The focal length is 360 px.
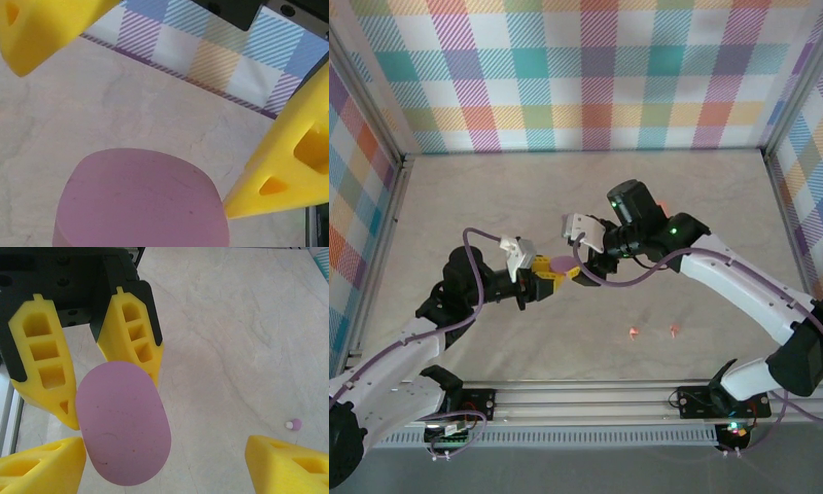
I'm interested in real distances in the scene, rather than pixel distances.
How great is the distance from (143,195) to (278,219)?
433mm

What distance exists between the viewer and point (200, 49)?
757mm

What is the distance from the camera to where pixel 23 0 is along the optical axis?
100 millimetres

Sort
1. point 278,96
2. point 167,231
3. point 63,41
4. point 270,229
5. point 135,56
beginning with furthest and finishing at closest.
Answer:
point 135,56
point 278,96
point 270,229
point 63,41
point 167,231

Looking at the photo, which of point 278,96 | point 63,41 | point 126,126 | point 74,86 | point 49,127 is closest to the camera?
point 63,41

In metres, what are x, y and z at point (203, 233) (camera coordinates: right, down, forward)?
(0.008, 0.023, 0.074)

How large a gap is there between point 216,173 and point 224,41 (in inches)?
12.91

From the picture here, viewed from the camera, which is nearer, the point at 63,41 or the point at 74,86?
the point at 63,41

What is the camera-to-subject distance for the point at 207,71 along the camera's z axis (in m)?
0.771

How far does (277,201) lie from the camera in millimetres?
90

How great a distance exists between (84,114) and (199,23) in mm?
337

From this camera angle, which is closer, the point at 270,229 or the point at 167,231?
the point at 167,231

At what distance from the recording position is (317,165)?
96 mm

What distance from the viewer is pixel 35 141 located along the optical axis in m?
0.446

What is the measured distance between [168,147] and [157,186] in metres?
0.441

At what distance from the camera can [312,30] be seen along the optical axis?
14.6 cm

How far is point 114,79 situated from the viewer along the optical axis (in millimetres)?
651

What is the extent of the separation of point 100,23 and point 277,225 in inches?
22.50

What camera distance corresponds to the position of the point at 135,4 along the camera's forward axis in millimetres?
759

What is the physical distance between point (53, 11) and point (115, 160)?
0.053 metres

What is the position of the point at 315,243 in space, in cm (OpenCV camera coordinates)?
(18.8, 15.1, 45.0)

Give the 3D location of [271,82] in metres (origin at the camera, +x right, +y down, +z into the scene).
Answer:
(0.215, -0.081, 0.740)

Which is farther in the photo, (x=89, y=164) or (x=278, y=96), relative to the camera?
(x=278, y=96)
